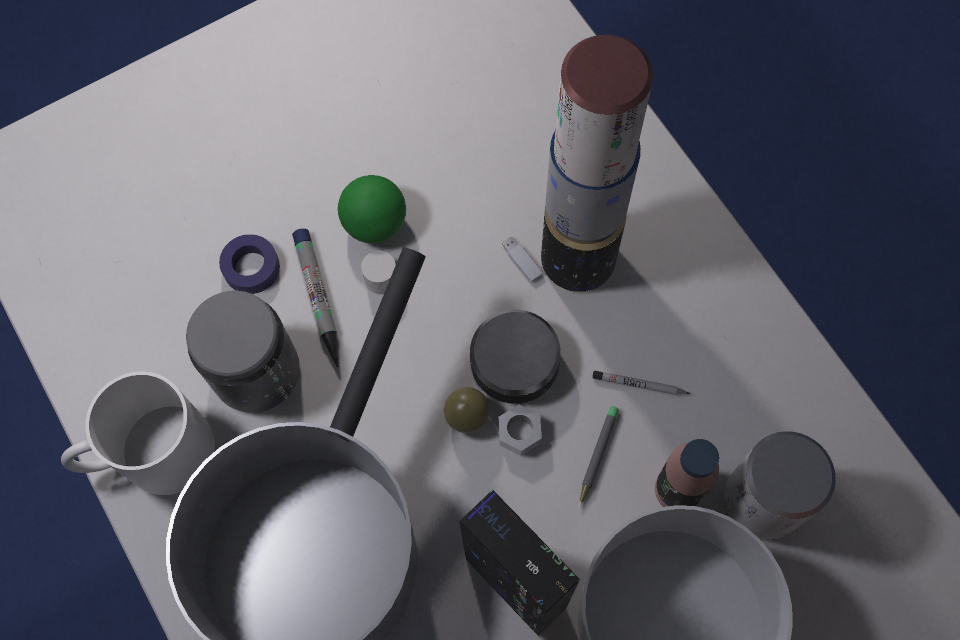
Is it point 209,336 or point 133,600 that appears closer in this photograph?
point 209,336

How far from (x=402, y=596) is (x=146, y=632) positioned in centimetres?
108.2

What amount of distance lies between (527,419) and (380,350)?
0.173m

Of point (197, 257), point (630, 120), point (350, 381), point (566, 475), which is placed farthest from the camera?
point (197, 257)

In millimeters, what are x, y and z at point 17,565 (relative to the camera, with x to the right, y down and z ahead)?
(-769, 408, 1938)

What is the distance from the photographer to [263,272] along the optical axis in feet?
3.720

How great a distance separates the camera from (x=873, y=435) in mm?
1088

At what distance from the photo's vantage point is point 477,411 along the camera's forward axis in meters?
1.061

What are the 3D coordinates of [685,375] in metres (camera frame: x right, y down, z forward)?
(0.196, 0.053, 1.111)

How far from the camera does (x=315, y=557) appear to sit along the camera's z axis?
1.053 meters

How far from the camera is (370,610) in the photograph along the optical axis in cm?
103.6

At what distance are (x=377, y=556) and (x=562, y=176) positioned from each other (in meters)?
0.382

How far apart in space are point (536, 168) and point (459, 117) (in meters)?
0.099

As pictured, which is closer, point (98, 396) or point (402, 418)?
point (98, 396)

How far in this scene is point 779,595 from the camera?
0.965 metres

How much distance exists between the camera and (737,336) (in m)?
1.124

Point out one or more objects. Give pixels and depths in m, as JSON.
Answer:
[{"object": "can", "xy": [515, 356], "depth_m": 1.083}, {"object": "pen", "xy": [638, 383], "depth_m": 1.101}]

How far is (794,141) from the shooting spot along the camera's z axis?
2188 mm
